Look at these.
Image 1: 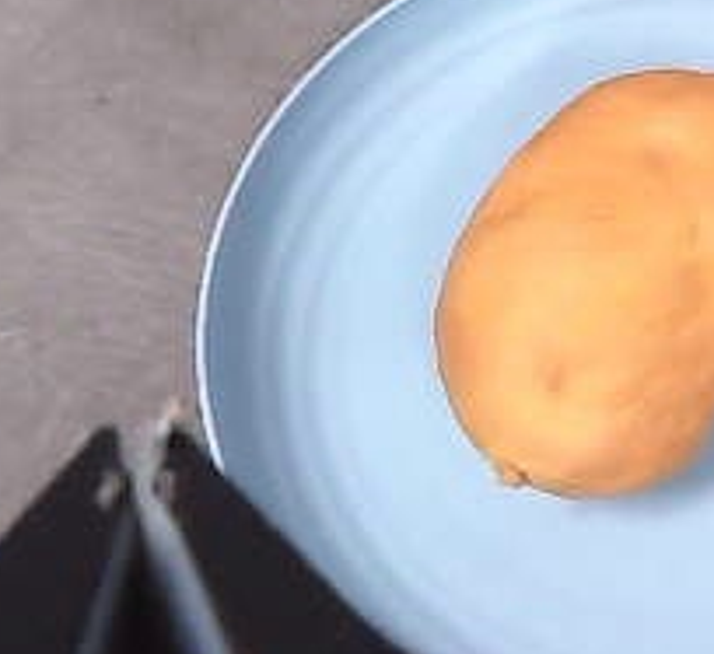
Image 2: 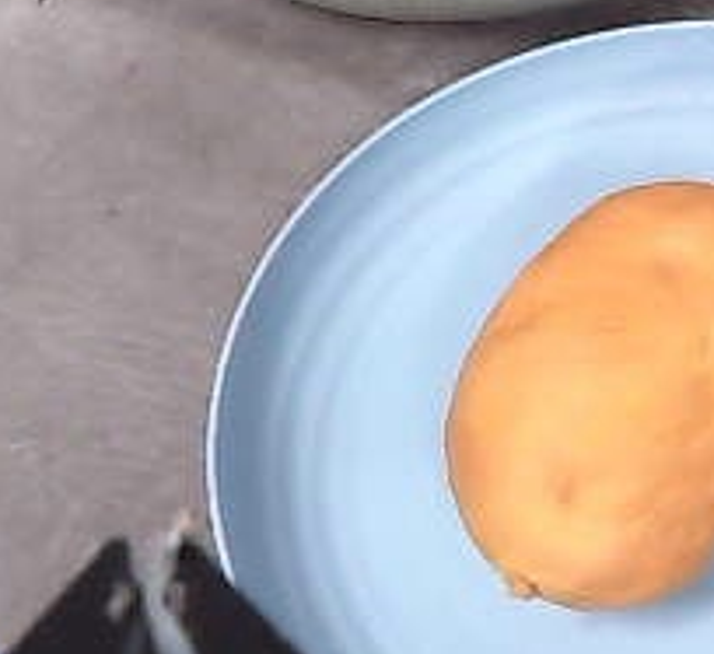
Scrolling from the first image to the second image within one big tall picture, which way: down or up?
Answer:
up
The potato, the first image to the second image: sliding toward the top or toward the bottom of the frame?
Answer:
toward the bottom
